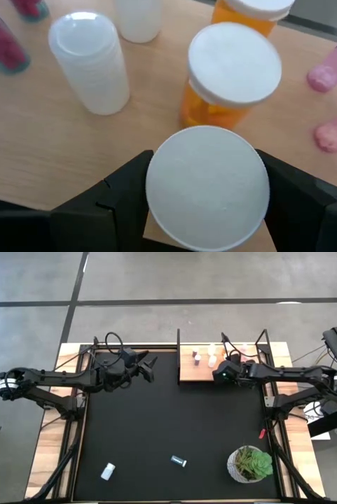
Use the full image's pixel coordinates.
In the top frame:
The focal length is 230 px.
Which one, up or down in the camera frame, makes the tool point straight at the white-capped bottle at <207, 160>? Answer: up
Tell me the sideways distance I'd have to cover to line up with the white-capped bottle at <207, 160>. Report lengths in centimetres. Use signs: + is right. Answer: -0.2
